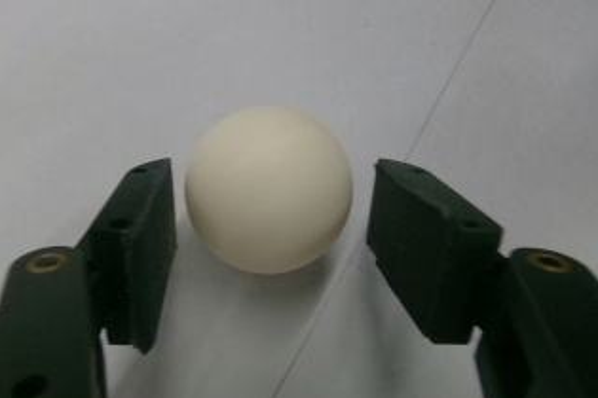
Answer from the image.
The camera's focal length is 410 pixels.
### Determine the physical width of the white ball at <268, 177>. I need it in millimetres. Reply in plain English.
The real width of the white ball at <268, 177> is roughly 36 millimetres.

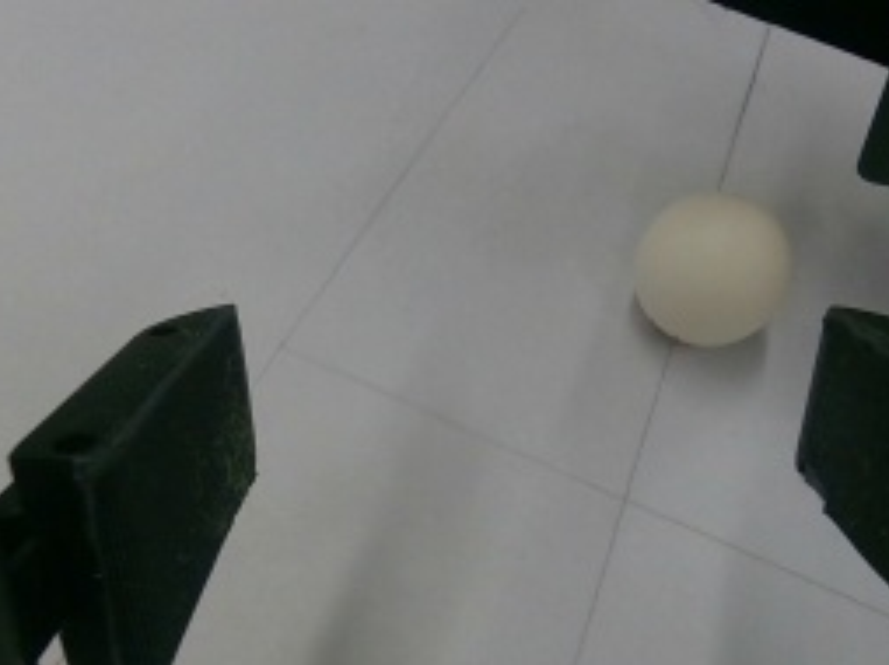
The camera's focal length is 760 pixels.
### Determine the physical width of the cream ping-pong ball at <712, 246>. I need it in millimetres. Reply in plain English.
The real width of the cream ping-pong ball at <712, 246> is roughly 37 millimetres.

